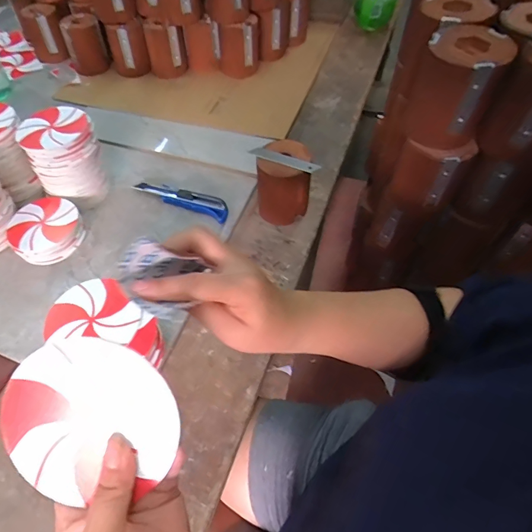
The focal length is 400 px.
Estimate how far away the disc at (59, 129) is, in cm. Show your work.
Edges: (16, 130), (93, 130)
True size across the view: about 11.0 cm
Size in the image = 93 - 16 = 77 px
Depth = focal length * true size / size in the image = 400 * 11.0 / 77 = 57.1 cm
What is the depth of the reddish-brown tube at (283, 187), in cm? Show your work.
Edges: (283, 139), (283, 226)
True size across the view: about 12.7 cm
Size in the image = 226 - 139 = 87 px
Depth = focal length * true size / size in the image = 400 * 12.7 / 87 = 58.4 cm
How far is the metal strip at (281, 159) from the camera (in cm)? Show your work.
Edges: (251, 149), (318, 170)
True size across the view: about 9.7 cm
Size in the image = sqrt((318 - 251)^2 + (170 - 149)^2) = 70 px
Depth = focal length * true size / size in the image = 400 * 9.7 / 70 = 55.4 cm
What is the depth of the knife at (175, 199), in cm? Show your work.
Edges: (134, 184), (226, 220)
True size across the view: about 15.6 cm
Size in the image = sqrt((226 - 134)^2 + (220 - 184)^2) = 99 px
Depth = focal length * true size / size in the image = 400 * 15.6 / 99 = 63.0 cm
